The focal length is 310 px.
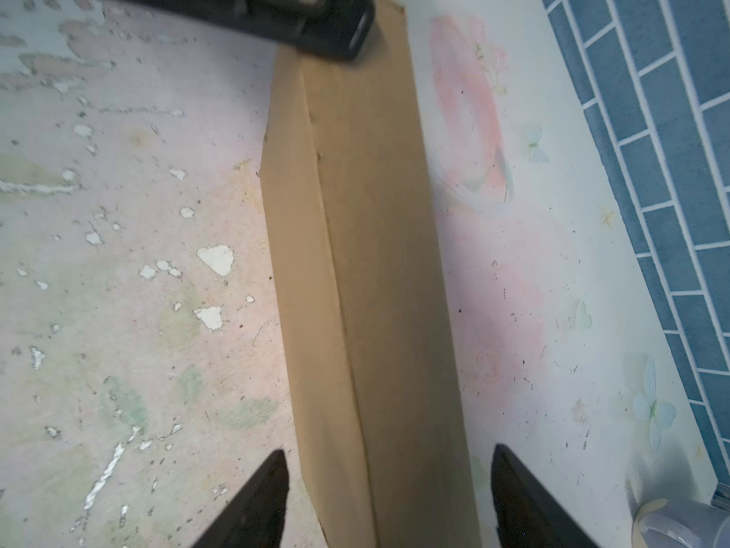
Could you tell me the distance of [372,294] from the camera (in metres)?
0.09

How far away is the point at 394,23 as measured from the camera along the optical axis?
10.6cm

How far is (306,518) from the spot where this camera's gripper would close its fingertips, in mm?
165

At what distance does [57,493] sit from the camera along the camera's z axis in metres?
0.17

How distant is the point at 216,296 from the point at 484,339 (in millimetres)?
231

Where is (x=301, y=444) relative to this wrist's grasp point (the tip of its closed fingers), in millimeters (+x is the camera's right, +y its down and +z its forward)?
(-45, 48, 104)

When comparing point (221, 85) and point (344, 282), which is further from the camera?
point (221, 85)

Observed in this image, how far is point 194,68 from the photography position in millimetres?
218

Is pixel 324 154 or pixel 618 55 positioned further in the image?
pixel 618 55

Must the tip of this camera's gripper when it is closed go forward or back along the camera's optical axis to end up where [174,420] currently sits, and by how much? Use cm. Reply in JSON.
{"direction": "forward", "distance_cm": 9.9}

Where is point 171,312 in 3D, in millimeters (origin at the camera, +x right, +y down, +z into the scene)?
(-117, 22, 196)

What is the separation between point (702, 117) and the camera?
327 mm

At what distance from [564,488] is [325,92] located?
41.2 centimetres

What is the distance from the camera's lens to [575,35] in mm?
395

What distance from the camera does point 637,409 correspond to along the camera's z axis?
378 mm

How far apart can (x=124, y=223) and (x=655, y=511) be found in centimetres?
57.8

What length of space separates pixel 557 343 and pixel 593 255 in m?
0.13

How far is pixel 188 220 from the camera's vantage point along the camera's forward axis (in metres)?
0.21

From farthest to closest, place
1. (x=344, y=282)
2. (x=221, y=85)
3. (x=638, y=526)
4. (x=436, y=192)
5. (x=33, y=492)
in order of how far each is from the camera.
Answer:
(x=638, y=526)
(x=436, y=192)
(x=221, y=85)
(x=33, y=492)
(x=344, y=282)

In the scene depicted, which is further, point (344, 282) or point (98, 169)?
point (98, 169)

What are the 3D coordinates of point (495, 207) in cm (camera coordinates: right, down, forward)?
(13.7, -6.4, 31.3)

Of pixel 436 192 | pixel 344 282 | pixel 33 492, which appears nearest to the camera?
pixel 344 282

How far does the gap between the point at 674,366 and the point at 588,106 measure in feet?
1.24

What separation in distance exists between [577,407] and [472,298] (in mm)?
190

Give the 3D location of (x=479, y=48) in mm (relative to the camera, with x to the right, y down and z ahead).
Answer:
(123, -222, 328)

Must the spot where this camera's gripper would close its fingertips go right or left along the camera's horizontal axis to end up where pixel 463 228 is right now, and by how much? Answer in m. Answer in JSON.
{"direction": "right", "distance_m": 0.091}

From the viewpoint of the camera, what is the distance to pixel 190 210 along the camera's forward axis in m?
0.21
